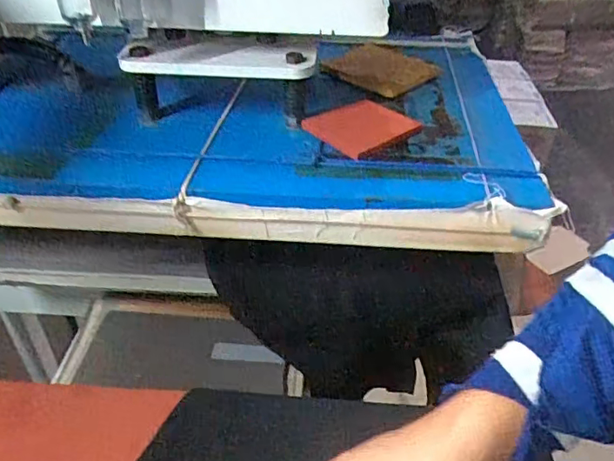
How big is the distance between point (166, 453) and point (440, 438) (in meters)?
0.204

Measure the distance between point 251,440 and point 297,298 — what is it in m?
0.206

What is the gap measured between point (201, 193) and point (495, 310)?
0.342 m

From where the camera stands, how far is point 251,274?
1.873 feet

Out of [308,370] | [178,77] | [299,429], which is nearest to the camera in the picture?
[299,429]

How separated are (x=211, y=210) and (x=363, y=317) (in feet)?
0.752

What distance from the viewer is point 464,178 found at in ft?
1.574

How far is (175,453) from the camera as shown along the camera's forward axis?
39.2cm

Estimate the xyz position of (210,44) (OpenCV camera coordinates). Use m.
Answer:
(-0.092, -0.177, 0.518)

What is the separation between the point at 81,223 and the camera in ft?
1.618

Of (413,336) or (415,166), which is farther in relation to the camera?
(413,336)

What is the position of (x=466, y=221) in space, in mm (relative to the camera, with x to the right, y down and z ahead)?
(135, -8, 460)

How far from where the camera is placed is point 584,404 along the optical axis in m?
0.294

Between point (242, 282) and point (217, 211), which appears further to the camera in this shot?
point (242, 282)

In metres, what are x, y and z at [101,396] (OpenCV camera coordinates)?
(-0.163, 0.132, 0.432)

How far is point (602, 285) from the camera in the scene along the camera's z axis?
321mm

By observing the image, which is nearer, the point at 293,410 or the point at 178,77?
the point at 293,410

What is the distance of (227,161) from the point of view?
0.483m

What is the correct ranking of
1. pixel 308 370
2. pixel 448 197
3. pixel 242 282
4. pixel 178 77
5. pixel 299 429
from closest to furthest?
1. pixel 299 429
2. pixel 448 197
3. pixel 178 77
4. pixel 242 282
5. pixel 308 370

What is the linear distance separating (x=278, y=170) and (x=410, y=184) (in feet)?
0.379

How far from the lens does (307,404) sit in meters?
0.428

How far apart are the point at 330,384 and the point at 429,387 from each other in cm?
11.7

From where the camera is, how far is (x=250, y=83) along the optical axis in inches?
20.20
